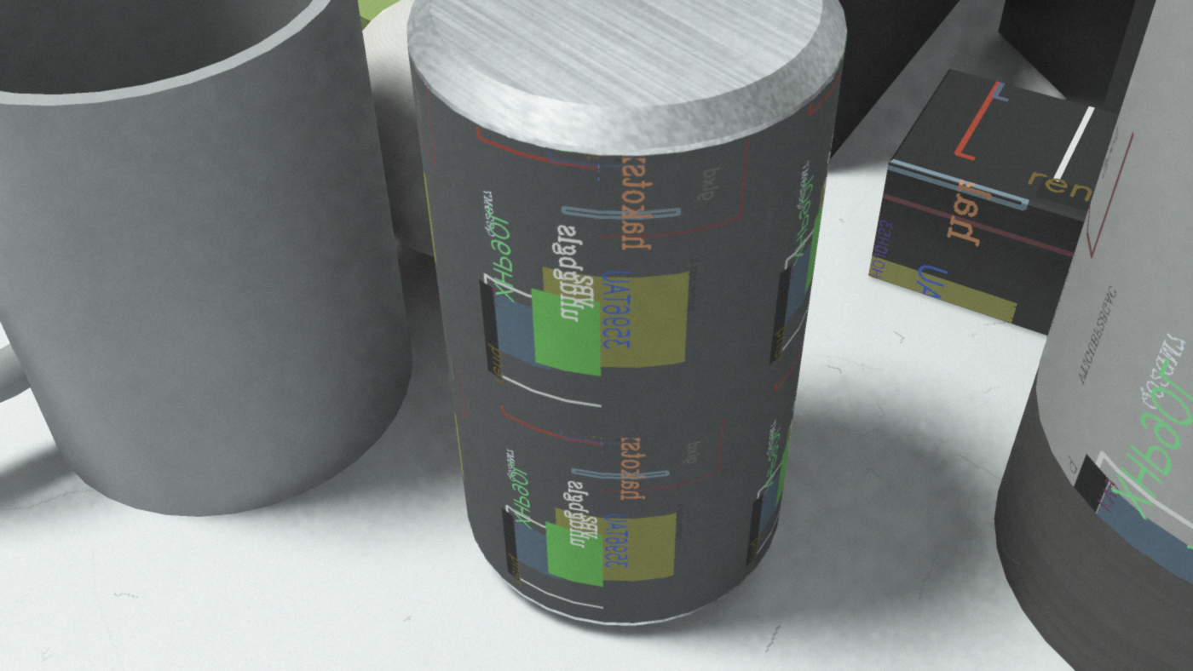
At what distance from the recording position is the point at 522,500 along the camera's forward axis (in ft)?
0.78

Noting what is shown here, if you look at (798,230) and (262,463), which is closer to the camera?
(798,230)

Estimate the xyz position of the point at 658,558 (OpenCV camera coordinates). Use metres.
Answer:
(0.011, 0.041, 0.242)

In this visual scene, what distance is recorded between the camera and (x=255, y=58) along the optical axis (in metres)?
0.22

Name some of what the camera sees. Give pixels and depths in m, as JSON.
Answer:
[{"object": "can", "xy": [625, 279], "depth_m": 0.193}]

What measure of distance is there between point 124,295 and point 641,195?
10.6 centimetres

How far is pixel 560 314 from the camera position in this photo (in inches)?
7.86

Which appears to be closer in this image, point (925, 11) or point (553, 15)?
point (553, 15)

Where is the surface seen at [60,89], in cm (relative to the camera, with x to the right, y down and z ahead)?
(-11.5, -5.3, 28.4)

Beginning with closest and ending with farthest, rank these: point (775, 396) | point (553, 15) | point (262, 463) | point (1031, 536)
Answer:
point (553, 15)
point (775, 396)
point (1031, 536)
point (262, 463)

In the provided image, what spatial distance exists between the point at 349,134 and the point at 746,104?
0.10m

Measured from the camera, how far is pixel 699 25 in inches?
7.50

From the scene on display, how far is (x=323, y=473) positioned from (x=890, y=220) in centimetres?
14.5

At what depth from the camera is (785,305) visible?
213 mm

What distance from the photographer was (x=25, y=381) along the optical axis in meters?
0.28

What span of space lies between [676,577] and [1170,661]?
8.8 cm

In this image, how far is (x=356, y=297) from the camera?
0.877 ft

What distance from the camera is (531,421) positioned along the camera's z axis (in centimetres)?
22.0
